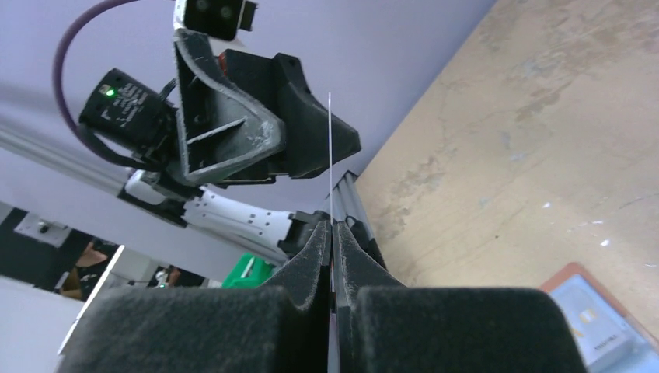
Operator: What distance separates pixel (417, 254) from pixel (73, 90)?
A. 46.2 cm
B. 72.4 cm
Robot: B
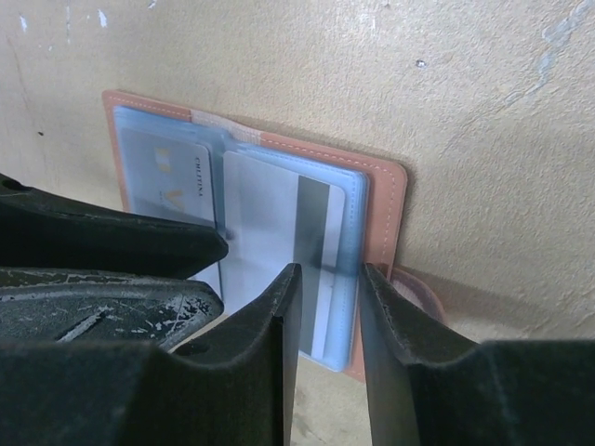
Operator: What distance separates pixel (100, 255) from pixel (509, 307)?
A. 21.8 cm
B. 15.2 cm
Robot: B
